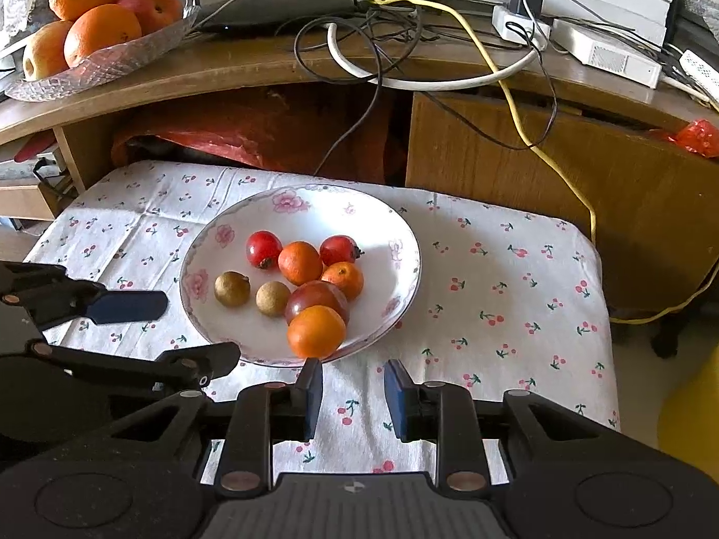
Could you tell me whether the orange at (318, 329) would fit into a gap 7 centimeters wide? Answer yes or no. yes
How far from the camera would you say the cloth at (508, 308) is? approx. 28.4 centimeters
